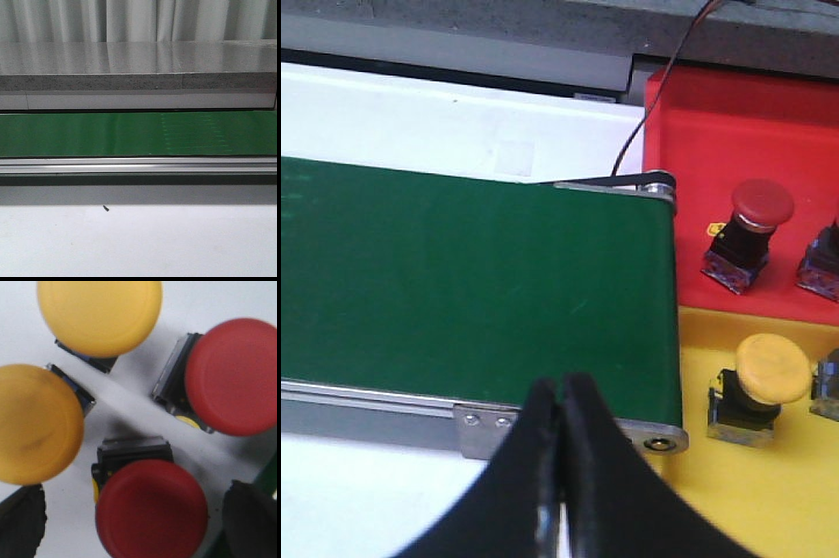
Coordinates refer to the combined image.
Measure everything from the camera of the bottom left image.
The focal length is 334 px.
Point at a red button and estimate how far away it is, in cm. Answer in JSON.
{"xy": [151, 515], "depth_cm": 11.0}
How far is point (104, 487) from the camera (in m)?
0.11
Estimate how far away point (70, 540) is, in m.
0.19
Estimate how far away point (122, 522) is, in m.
0.11
